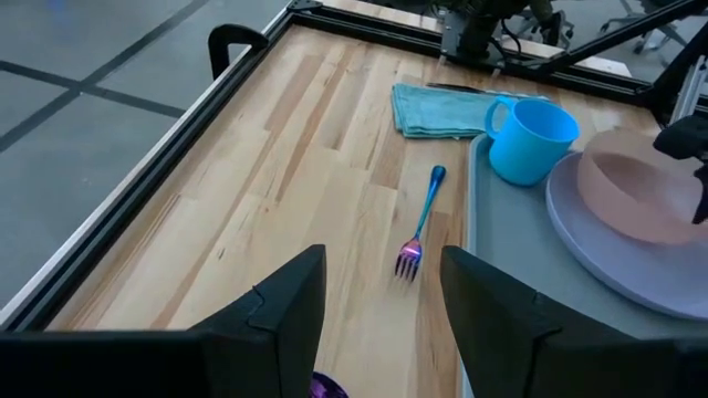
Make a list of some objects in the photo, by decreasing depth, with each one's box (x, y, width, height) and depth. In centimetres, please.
- teal folded cloth: [392, 83, 115, 55], 58.3 cm
- pink plastic bowl: [577, 132, 131, 112], 51.0 cm
- gray tray: [467, 135, 241, 204], 44.6 cm
- blue plastic mug: [486, 97, 94, 89], 42.8 cm
- lavender plate: [545, 154, 163, 167], 42.7 cm
- iridescent metal fork: [395, 166, 51, 115], 40.4 cm

